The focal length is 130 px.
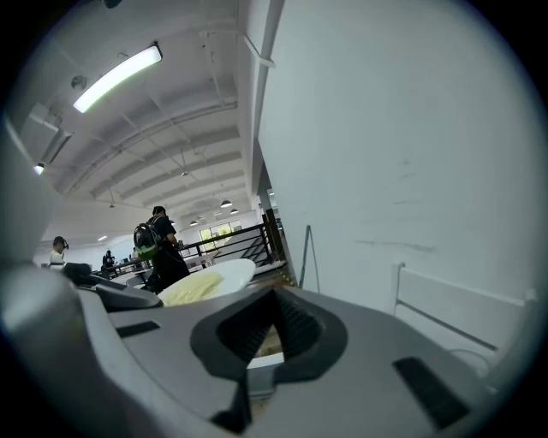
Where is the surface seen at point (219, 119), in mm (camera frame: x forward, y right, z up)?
(2385, -1268, 2313)

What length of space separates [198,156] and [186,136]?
0.954m

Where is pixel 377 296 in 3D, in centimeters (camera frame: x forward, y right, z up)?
(35.5, 36.7, -27.4)

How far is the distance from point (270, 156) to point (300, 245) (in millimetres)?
931

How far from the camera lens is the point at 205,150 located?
3.300 m

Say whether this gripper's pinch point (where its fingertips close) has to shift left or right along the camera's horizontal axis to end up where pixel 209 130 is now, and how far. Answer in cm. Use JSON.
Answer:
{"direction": "left", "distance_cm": 163.1}

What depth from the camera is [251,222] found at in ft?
17.242

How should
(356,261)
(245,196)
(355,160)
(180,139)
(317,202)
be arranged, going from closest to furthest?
(355,160), (356,261), (317,202), (180,139), (245,196)

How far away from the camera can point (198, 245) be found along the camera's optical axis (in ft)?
7.749

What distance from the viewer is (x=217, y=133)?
9.323ft

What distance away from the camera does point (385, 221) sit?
0.297 metres

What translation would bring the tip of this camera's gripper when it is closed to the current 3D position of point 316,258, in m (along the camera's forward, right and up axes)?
(0.720, 0.282, -0.204)

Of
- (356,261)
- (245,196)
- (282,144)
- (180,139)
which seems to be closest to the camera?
(356,261)

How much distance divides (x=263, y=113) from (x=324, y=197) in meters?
1.103

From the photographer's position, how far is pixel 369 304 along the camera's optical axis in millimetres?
394

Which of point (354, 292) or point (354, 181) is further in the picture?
point (354, 292)

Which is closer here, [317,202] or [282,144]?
[317,202]

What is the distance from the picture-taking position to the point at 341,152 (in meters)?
0.387

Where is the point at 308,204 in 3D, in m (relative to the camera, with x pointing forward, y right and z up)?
(0.746, 0.197, 0.092)

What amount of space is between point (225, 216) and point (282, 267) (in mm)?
3653

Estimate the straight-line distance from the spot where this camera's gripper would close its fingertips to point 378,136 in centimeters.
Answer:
40.0

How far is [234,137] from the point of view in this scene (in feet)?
9.764

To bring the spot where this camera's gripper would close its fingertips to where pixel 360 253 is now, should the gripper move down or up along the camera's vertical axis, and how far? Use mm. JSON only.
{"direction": "down", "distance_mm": 70}

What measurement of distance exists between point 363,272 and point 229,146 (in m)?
4.285

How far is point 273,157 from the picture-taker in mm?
1165

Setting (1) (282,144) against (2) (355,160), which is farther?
(1) (282,144)

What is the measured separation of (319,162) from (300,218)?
48.0cm
